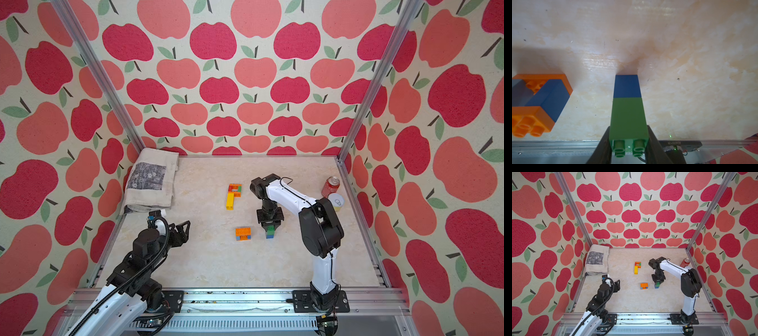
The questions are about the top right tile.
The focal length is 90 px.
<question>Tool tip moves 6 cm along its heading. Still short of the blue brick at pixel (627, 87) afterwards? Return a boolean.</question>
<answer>False</answer>
